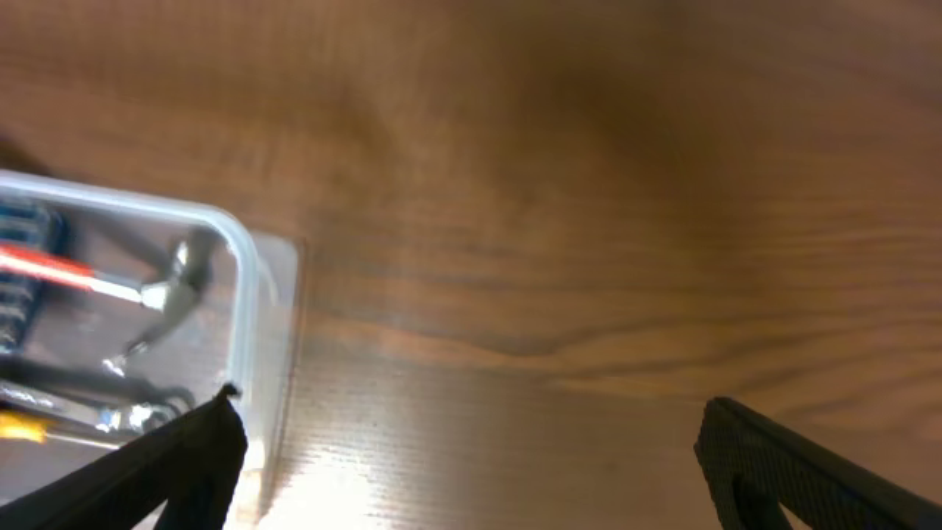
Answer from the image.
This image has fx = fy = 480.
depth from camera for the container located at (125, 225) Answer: Maybe 0.247 m.
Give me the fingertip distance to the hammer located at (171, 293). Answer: Roughly 0.217 m.
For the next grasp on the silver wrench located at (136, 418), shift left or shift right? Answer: Looks like left.
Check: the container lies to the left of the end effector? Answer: Yes.
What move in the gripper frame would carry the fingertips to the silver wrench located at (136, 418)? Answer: It's 0.177 m to the left, 0.109 m down and 0.122 m forward.
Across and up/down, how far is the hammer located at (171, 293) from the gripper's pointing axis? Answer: The alignment correction needed for the hammer located at (171, 293) in the tool frame is 0.155 m to the left and 0.046 m down.
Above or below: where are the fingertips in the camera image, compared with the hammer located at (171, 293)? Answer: The fingertips appear below the hammer located at (171, 293) in the camera image.
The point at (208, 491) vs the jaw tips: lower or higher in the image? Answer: The point at (208, 491) is lower in the image.
